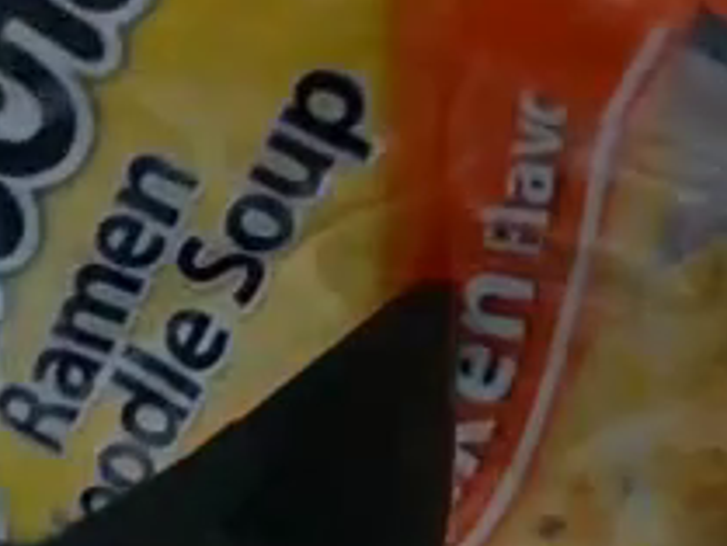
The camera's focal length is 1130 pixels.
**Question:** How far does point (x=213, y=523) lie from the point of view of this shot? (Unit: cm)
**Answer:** 6.6 cm

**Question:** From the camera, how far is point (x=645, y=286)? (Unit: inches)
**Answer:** 4.0 in

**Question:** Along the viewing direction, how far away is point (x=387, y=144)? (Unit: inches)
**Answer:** 3.9 in

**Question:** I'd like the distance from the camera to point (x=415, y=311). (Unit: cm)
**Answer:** 9.9 cm

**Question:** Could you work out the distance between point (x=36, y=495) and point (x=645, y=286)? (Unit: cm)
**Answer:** 6.8 cm

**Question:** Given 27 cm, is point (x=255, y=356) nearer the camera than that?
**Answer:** Yes

